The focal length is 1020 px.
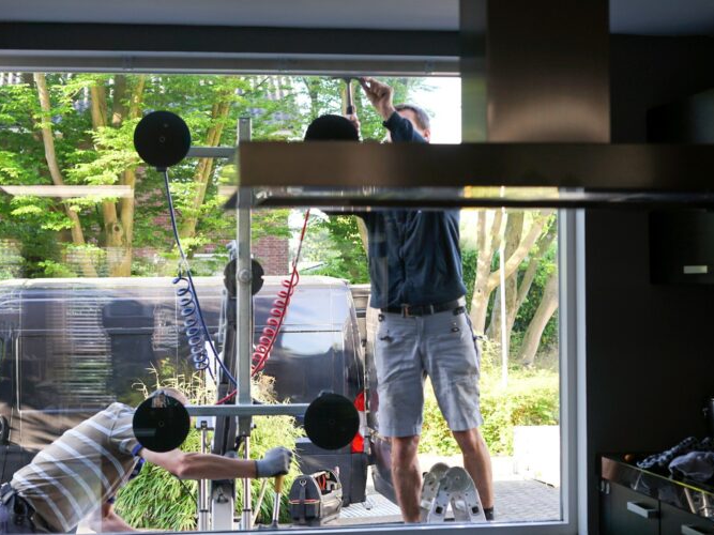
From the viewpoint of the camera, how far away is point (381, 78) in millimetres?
4354

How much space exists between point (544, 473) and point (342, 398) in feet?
3.24

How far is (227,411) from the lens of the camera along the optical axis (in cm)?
410

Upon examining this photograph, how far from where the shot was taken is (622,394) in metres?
4.37

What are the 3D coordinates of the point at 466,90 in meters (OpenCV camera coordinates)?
(0.27, -0.44, 2.56)

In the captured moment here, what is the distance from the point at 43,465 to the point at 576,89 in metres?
2.69

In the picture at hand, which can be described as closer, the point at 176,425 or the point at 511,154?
the point at 511,154

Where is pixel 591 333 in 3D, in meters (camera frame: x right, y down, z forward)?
(1.00, 0.28, 4.35)

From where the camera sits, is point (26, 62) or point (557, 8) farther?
point (26, 62)

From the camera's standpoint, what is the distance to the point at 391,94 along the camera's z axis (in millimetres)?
4351

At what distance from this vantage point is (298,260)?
428 centimetres

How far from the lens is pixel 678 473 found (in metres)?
3.73

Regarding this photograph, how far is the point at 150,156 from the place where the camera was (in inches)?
164

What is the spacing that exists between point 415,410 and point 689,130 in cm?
160

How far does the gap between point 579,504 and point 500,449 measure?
16.1 inches

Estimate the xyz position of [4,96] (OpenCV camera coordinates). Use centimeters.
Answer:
(-144, -70, 414)

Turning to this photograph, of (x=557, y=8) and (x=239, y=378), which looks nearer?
(x=557, y=8)

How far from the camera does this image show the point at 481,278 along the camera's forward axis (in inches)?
173

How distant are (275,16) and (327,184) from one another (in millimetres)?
2145

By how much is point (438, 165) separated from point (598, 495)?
268 cm

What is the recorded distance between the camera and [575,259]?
444 centimetres
